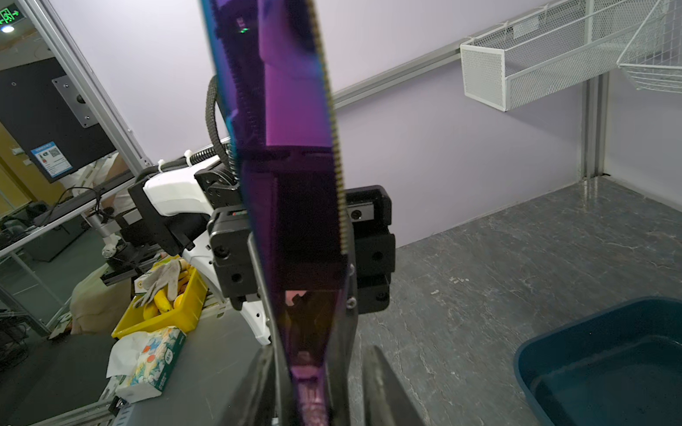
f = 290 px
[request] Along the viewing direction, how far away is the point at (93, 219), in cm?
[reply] Approximately 72.9cm
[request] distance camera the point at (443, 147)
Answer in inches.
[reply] Approximately 28.1in
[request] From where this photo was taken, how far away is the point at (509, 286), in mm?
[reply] Approximately 596mm
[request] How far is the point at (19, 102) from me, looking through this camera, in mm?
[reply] Approximately 582mm
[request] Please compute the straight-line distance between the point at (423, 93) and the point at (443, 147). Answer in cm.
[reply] Approximately 13.2cm
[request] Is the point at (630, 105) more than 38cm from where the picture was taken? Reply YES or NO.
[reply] YES
